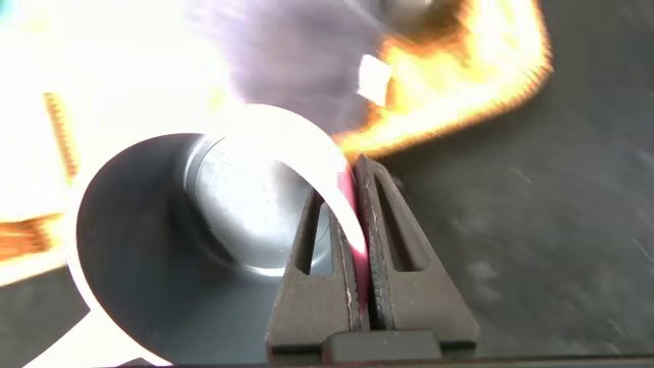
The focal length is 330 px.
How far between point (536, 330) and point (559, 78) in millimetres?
173

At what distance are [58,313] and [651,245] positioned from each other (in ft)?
1.521

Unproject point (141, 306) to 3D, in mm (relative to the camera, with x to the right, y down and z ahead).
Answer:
(-50, 35, 92)

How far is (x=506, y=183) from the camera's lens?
0.740 feet

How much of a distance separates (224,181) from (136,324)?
0.050 meters

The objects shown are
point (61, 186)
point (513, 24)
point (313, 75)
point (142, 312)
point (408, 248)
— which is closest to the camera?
point (408, 248)

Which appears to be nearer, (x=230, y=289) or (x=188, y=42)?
(x=230, y=289)

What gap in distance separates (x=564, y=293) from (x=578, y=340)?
0.112 ft

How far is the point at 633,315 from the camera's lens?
8.59 inches

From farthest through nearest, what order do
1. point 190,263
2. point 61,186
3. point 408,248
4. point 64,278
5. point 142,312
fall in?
1. point 64,278
2. point 61,186
3. point 190,263
4. point 142,312
5. point 408,248

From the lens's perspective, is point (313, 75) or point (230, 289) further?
point (313, 75)

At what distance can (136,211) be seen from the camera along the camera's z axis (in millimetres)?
99

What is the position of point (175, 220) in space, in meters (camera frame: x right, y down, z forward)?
(-0.051, 0.013, 0.115)

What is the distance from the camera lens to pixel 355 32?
0.636 feet

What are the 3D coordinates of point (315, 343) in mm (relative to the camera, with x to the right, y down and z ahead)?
(-1, 27, 54)

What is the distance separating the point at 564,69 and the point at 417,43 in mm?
98

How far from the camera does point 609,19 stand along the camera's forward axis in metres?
0.207

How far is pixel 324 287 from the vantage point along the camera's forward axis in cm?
6.2

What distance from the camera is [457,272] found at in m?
0.236

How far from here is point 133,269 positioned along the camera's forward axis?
0.095m

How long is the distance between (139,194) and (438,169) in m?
0.192

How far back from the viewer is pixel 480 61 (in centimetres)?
20.4

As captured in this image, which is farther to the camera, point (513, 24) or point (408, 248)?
point (513, 24)
